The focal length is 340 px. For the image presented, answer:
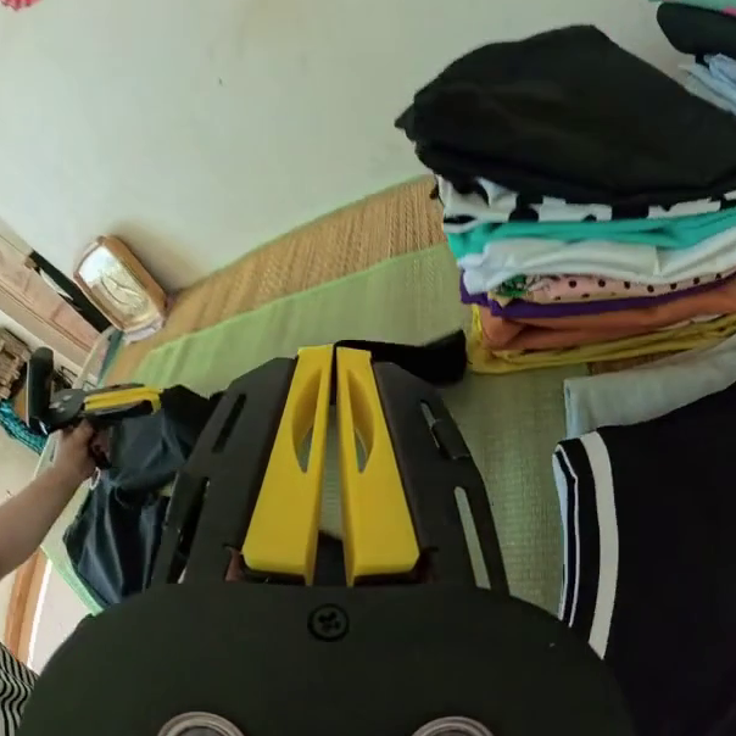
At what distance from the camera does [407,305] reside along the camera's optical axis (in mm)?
491

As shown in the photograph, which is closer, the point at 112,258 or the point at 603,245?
the point at 603,245

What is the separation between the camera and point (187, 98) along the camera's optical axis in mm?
516

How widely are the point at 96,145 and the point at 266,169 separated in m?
0.486

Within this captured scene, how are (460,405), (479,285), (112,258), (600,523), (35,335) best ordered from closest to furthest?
1. (600,523)
2. (479,285)
3. (460,405)
4. (112,258)
5. (35,335)

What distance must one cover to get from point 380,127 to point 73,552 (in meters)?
1.179

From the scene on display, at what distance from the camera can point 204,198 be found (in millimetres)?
731

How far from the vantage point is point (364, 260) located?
60.0 centimetres

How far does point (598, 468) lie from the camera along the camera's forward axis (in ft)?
0.560

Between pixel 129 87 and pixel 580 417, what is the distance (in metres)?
0.985

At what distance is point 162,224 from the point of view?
2.632 ft

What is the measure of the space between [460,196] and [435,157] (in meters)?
0.036

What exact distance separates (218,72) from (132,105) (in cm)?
24.5

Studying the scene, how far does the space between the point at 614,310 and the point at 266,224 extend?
78.5cm

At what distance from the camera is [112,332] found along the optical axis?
3.721 feet

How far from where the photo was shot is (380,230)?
622 millimetres

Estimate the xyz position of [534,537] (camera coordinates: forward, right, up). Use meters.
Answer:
(0.268, 0.152, -0.151)

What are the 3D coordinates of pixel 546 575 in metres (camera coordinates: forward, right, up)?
(0.244, 0.158, -0.178)

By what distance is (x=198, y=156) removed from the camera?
635 millimetres

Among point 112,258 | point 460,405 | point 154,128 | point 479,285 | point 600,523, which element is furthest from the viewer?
point 112,258

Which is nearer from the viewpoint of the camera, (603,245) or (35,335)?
(603,245)

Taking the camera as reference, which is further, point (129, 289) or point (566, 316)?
point (129, 289)

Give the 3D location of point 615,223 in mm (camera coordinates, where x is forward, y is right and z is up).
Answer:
(198, 181, 101)
